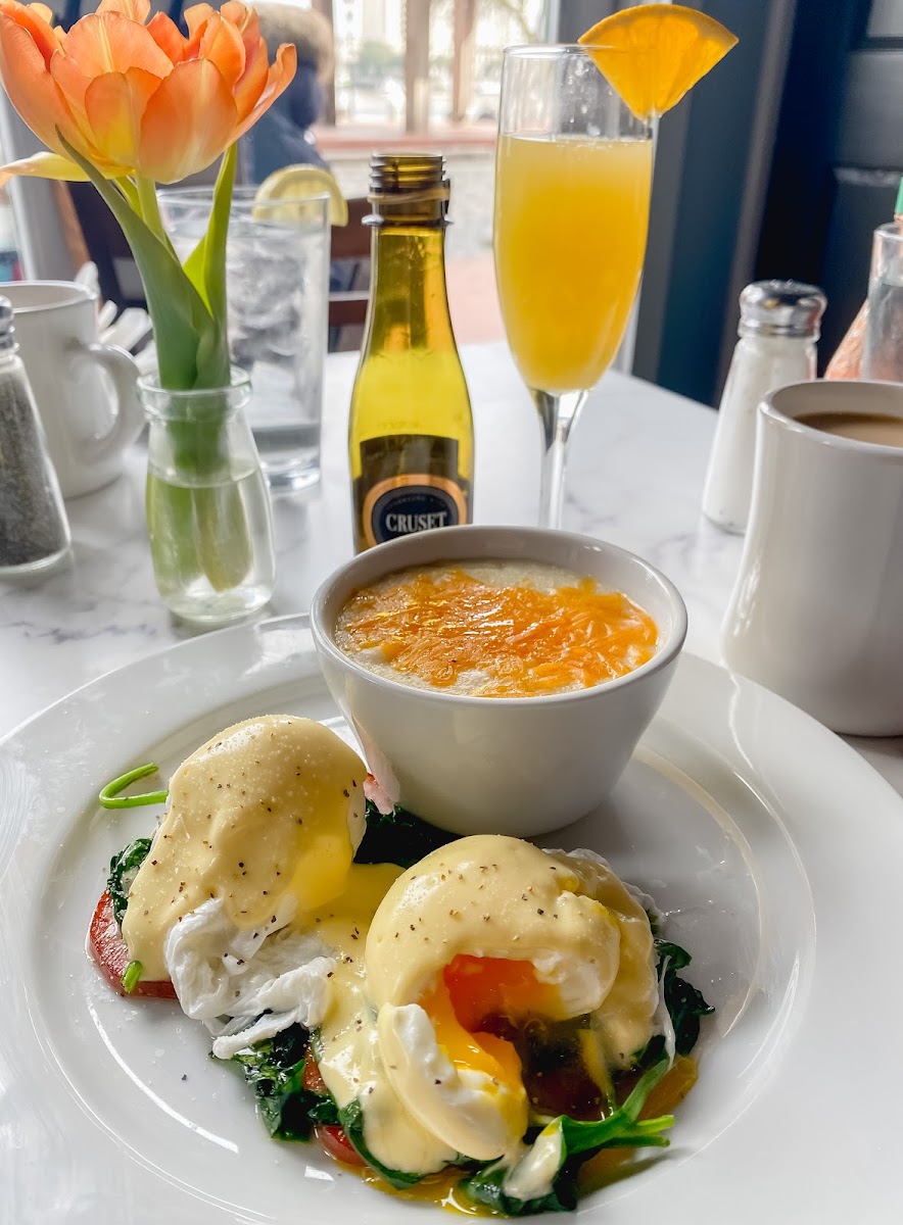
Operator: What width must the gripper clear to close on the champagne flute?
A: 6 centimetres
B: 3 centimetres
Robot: A
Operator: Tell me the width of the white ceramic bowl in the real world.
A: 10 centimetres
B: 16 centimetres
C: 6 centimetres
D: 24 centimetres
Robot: A
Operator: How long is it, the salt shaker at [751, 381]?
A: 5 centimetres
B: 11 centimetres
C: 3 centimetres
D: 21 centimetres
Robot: B
